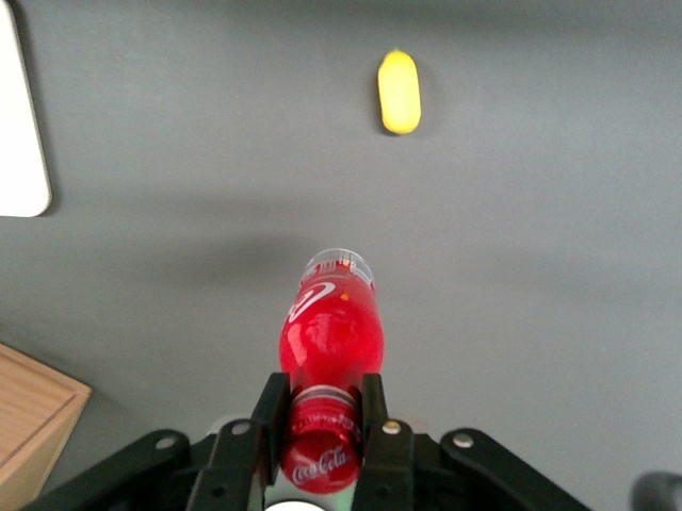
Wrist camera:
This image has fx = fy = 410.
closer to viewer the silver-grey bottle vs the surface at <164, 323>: no silver-grey bottle in view
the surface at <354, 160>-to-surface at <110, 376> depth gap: 117 mm
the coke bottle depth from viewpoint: 172 mm
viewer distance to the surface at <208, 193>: 528 mm
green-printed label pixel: no green-printed label visible
